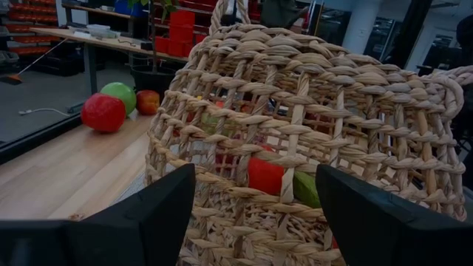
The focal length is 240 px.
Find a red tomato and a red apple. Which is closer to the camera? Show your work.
Red tomato: pixel (102, 113), depth ≈ 47.3 cm
Red apple: pixel (146, 96), depth ≈ 61.6 cm
Comparison: 47.3 < 61.6
Answer: red tomato
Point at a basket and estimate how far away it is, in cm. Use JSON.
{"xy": [358, 129], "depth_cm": 15.6}
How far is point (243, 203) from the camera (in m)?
0.149
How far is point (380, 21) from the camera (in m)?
4.072
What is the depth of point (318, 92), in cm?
15.2
